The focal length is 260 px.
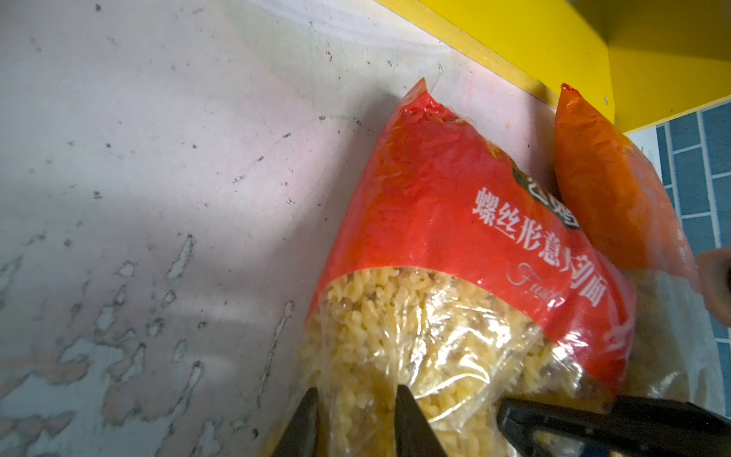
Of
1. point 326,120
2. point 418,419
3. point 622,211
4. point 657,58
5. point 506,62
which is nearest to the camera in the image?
point 418,419

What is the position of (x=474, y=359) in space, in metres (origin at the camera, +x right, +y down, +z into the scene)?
(0.047, 0.040, 0.100)

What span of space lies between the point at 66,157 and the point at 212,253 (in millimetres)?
50

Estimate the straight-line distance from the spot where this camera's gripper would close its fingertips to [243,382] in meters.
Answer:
0.045

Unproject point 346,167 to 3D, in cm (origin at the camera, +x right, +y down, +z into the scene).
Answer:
(-0.5, -4.0, 13.4)

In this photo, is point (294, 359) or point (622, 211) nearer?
point (294, 359)

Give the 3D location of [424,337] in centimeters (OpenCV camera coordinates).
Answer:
(2.4, 2.9, 9.0)

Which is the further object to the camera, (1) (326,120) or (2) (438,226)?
(1) (326,120)

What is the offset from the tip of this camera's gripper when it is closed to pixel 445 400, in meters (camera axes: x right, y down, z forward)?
(0.035, 0.002, 0.003)

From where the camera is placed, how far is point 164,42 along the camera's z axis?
99mm

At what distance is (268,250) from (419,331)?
0.069 m

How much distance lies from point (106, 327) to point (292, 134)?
98 millimetres

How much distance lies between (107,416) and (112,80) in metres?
0.105

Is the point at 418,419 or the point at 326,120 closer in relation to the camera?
the point at 418,419

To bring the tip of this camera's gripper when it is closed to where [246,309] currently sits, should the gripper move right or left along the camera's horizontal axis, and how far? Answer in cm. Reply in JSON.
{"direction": "left", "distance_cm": 4.4}

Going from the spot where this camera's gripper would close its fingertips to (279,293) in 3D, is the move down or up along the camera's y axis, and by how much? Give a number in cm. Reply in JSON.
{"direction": "up", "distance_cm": 3.3}

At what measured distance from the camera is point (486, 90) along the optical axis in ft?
0.681

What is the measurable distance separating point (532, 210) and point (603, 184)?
0.484 feet

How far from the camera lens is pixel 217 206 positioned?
0.103m

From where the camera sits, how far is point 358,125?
14.0 cm

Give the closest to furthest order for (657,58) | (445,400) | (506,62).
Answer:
(445,400) → (506,62) → (657,58)

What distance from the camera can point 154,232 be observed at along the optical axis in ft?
0.302

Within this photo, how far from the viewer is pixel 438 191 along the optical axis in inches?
3.69

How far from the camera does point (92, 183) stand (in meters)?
0.085

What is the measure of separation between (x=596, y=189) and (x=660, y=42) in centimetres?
27.0

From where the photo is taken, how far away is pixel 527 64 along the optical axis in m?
0.223

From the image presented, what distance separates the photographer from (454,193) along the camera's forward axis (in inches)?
3.76
